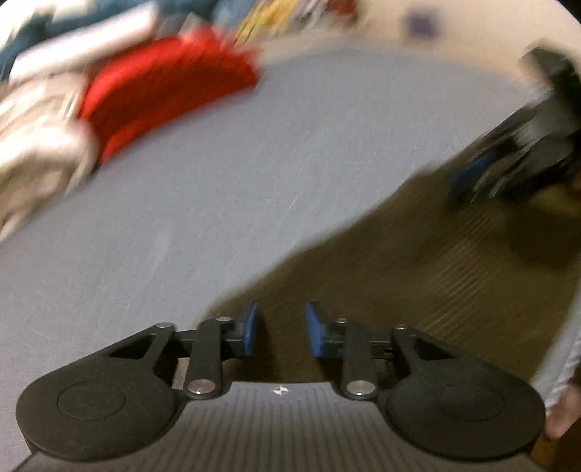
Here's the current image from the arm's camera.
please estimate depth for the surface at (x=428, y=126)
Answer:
The camera is 45.3 centimetres from the surface at (x=428, y=126).
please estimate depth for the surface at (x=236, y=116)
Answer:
The camera is 67.6 centimetres from the surface at (x=236, y=116).
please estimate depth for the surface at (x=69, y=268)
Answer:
The camera is 39.8 centimetres from the surface at (x=69, y=268).
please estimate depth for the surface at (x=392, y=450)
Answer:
The camera is 4.2 centimetres from the surface at (x=392, y=450).
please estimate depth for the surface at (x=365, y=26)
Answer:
The camera is 135.9 centimetres from the surface at (x=365, y=26).
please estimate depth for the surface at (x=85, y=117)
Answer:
The camera is 63.8 centimetres from the surface at (x=85, y=117).
